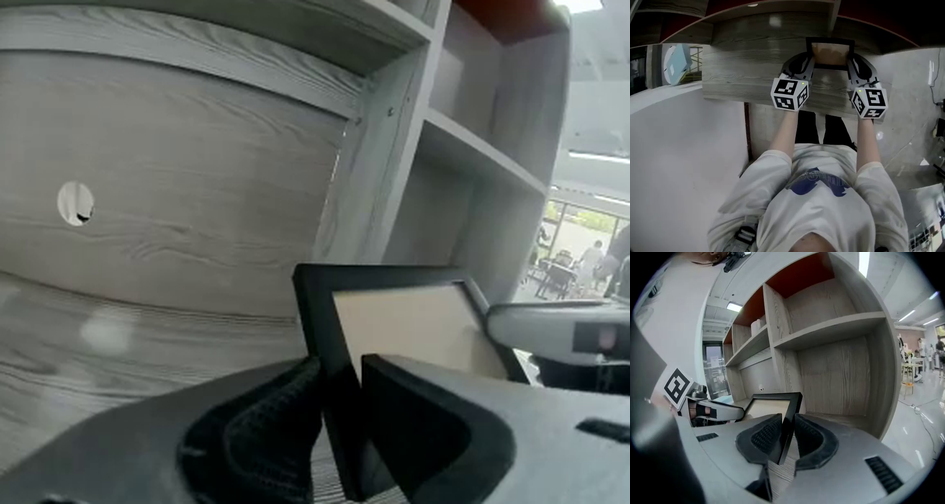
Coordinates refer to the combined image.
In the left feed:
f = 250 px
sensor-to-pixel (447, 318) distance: 13.6 cm
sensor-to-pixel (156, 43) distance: 18.0 cm
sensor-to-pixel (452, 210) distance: 37.1 cm
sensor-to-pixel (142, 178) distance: 23.9 cm
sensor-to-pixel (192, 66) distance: 20.1 cm
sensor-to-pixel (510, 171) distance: 21.0 cm
